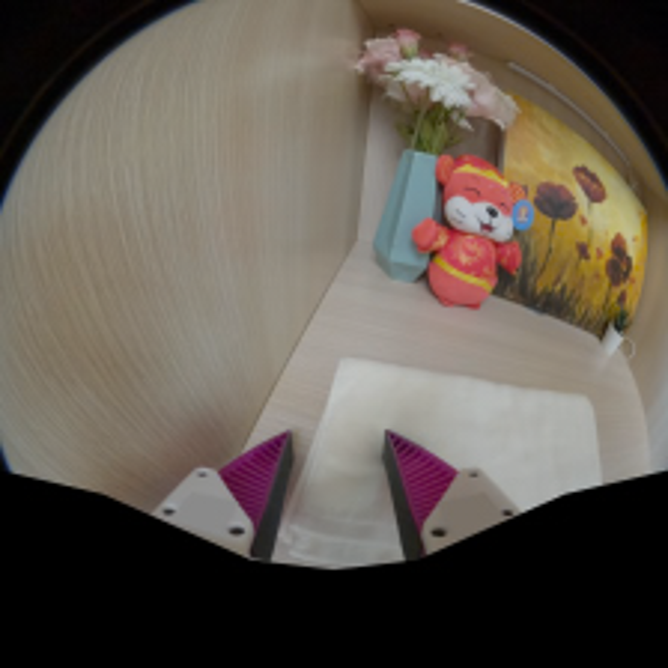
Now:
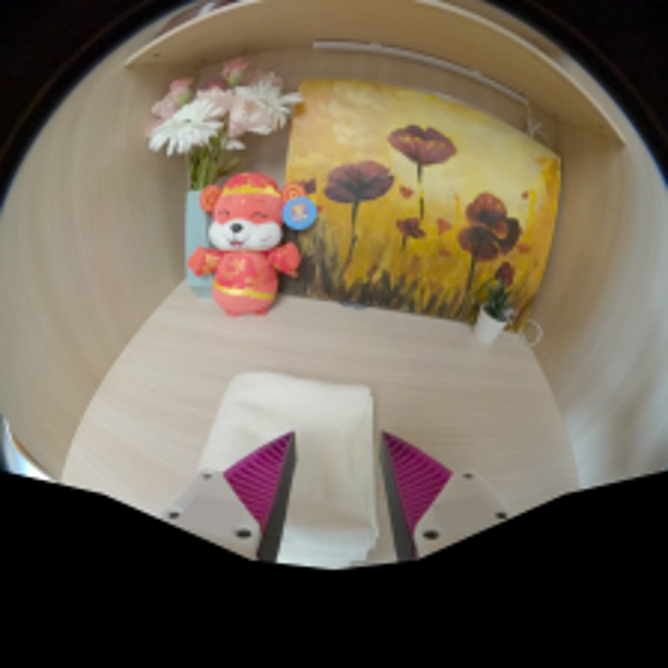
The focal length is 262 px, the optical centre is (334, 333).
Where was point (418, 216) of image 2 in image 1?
[588, 242]
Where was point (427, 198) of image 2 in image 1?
[593, 229]
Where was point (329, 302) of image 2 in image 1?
[519, 305]
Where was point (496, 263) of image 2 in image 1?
[619, 290]
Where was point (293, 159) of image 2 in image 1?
[510, 161]
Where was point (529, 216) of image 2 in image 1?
[636, 255]
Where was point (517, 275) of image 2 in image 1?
[627, 301]
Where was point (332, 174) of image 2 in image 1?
[539, 187]
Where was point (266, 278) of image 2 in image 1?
[494, 272]
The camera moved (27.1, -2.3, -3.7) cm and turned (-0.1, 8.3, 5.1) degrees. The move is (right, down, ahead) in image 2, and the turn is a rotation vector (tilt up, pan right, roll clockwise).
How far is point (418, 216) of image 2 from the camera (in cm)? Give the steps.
Match in image 1: (588, 242)
Lens distortion: too large to triangulate
Depth by eye ≈ 36.0 cm
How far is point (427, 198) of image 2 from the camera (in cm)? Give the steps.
Match in image 1: (593, 229)
Lens distortion: too large to triangulate
Depth by eye ≈ 34.4 cm
